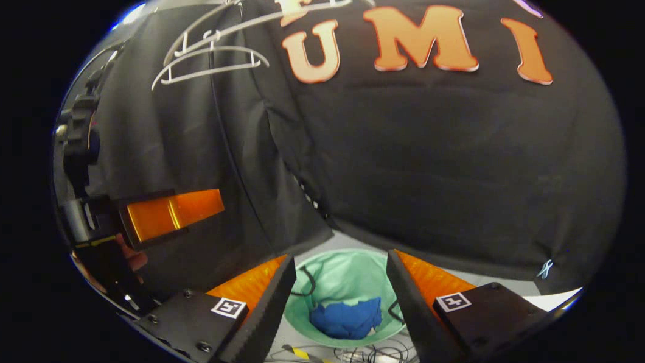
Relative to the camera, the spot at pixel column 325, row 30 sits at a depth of 41.3 cm.
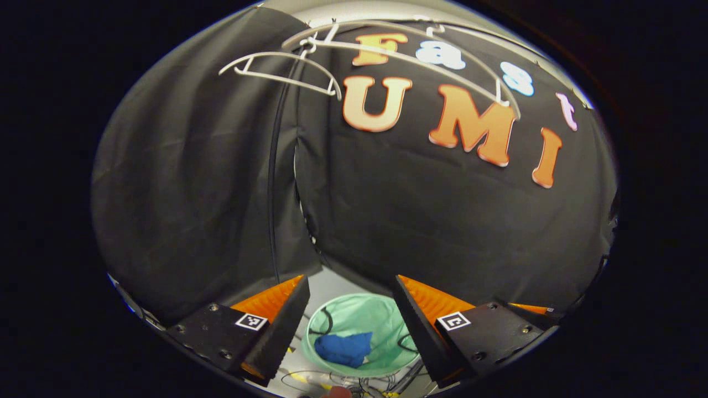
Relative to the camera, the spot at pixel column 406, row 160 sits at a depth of 66.6 cm.
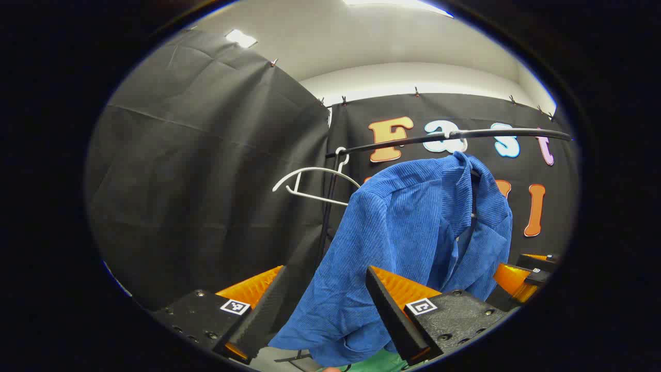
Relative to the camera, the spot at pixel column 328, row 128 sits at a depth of 118.7 cm.
